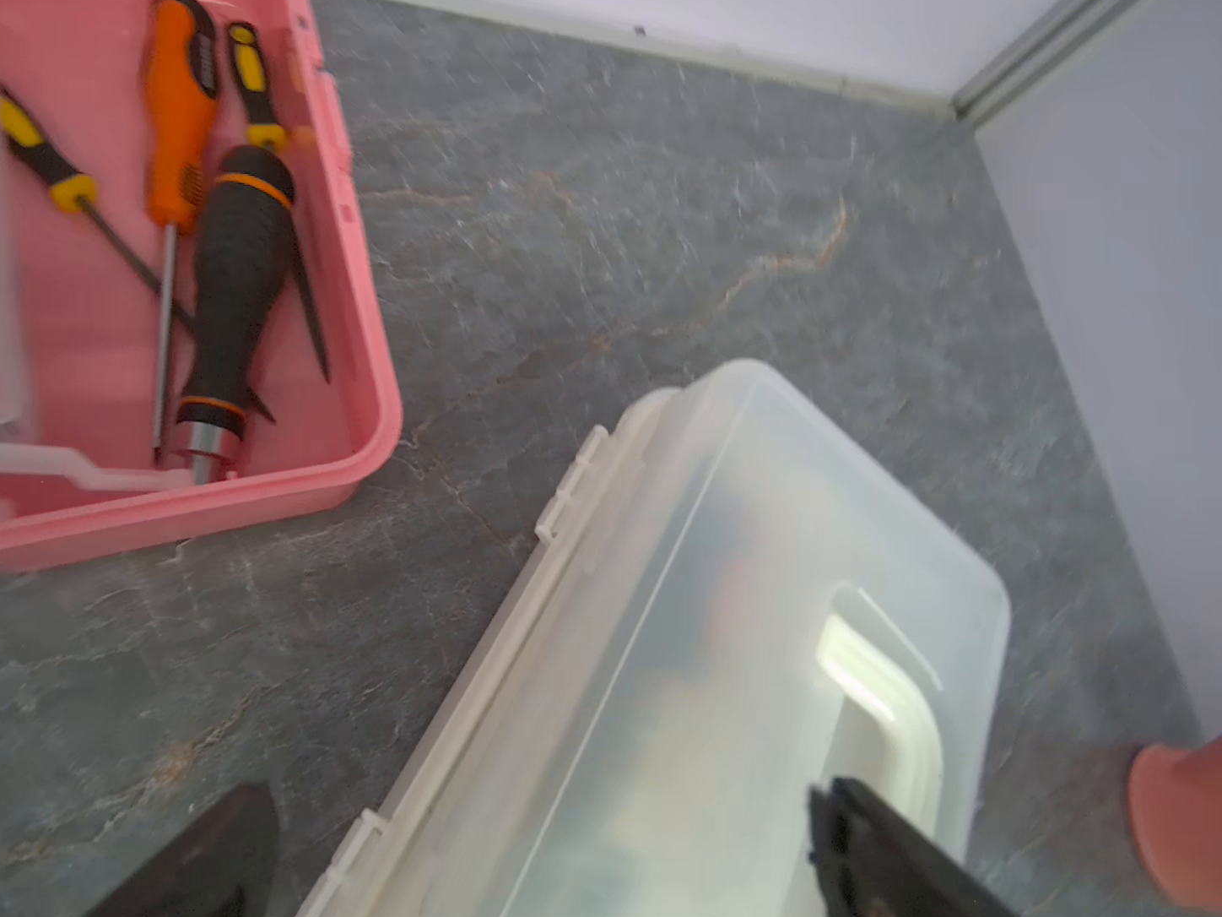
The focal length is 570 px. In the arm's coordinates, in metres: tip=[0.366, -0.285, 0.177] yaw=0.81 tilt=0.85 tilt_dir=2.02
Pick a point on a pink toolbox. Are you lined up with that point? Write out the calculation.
Pink toolbox: pixel (67, 45)
Going straight down, the gripper lands at: (390, 739)
Offset right in the picture ≈ -0.166 m
Offset up in the picture ≈ 0.279 m
Picture right, in the arm's axes = (cos(yaw), sin(yaw)) = (cos(0.81), sin(0.81)) = (0.689, 0.724)
Picture up, in the arm's axes = (-sin(yaw), cos(yaw)) = (-0.724, 0.689)
Move = offset right * picture right + offset up * picture up = -0.166 * (0.689, 0.724) + 0.279 * (-0.724, 0.689) = (-0.316, 0.072) m
Goal = tip + move = (0.366, -0.285) + (-0.316, 0.072) = (0.050, -0.213) m
Distance to move = sqrt((-0.316)^2 + 0.072^2) = 0.324 m
Lined up (within 0.02 m)? 0.324 >= 0.02, so no
